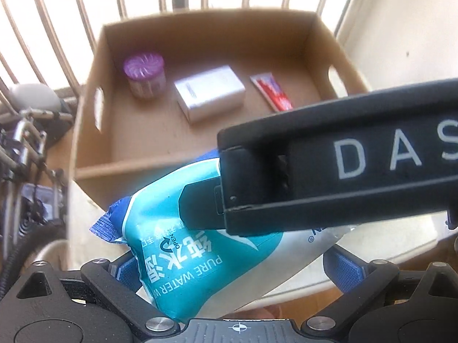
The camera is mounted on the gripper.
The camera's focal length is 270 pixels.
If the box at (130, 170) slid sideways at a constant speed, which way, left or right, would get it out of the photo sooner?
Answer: left
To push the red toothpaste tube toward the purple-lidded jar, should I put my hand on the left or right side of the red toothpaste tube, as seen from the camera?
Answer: right
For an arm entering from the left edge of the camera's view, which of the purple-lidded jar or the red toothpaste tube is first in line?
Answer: the purple-lidded jar
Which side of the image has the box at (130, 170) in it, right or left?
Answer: left
